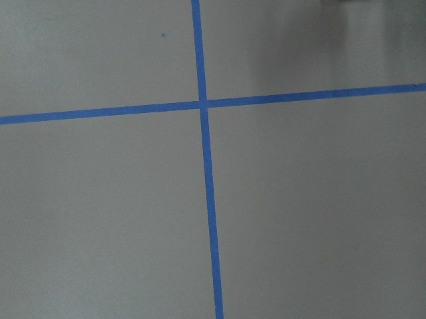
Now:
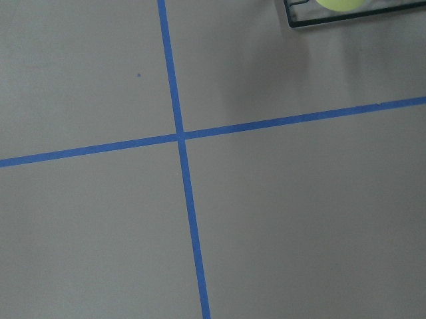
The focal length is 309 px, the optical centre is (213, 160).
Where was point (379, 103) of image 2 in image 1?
[416, 83]
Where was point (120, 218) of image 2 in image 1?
[135, 185]
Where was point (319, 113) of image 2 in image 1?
[352, 90]
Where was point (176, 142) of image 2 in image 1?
[198, 110]
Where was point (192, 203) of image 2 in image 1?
[211, 175]
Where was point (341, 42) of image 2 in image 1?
[382, 15]
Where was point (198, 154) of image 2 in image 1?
[221, 124]
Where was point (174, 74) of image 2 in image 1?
[200, 37]
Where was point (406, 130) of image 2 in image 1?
out of view
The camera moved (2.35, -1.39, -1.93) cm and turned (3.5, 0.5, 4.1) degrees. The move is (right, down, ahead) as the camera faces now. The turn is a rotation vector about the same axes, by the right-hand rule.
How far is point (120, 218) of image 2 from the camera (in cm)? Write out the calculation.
In image 1: (135, 185)
Lens distortion: small
Corrected for the turn = (135, 185) rotated by (-3.5, -0.5, -4.1) degrees = (134, 210)
Parallax in x = 134 - 120 = 14 px
Pixels from centre = 134 - 213 = -79 px
Depth = (focal length * move right - pixels from centre * move ahead) / parallax = (309 * 2.35 - (-79) * (-1.93)) / 14 = (726.15 - 152.47) / 14 = 573.68 / 14 = 41.0 cm
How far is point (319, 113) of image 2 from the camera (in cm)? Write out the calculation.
In image 1: (352, 90)
Lens distortion: small
Corrected for the turn = (352, 90) rotated by (-3.5, -0.5, -4.1) degrees = (342, 100)
Parallax in x = 342 - 319 = 23 px
Pixels from centre = 342 - 213 = 129 px
Depth = (focal length * move right - pixels from centre * move ahead) / parallax = (309 * 2.35 - 129 * (-1.93)) / 23 = (726.15 - (-248.97)) / 23 = 975.12 / 23 = 42.4 cm
